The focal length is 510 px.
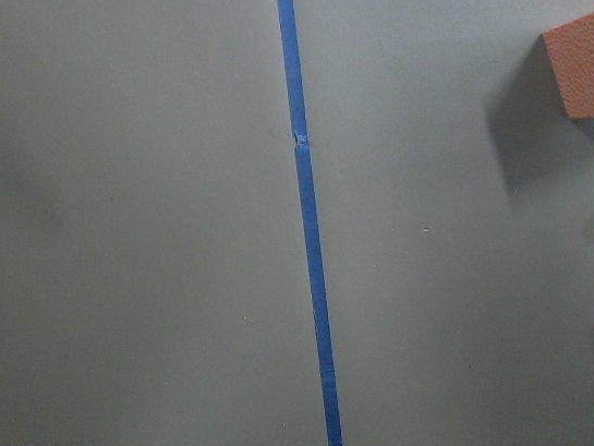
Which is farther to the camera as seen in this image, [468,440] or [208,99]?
[468,440]

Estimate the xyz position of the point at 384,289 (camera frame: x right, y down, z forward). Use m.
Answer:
(0.059, 0.045, 0.347)

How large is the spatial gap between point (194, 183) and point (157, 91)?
0.064 m

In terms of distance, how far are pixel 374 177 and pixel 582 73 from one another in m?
0.137

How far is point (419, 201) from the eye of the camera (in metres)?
0.341

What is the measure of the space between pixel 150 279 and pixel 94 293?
3.9 centimetres

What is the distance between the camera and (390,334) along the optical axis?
1.152 feet

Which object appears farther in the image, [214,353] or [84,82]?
[214,353]

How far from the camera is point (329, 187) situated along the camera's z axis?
1.103 feet

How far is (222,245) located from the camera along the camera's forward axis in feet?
1.103

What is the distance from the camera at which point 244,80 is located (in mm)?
324

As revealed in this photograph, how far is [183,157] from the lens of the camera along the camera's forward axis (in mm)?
328

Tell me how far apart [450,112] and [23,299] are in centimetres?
30.8

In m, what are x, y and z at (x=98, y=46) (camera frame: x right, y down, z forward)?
(-0.126, -0.112, 0.316)

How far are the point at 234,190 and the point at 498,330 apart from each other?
20.5 centimetres

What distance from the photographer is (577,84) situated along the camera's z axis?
317mm

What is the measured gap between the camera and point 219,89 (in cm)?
32.4

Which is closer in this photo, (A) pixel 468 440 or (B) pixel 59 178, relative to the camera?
(B) pixel 59 178

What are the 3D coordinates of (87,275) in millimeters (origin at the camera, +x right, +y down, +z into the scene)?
(-139, 35, 333)

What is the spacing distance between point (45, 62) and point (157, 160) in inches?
3.66

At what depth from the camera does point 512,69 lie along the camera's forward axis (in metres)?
0.334
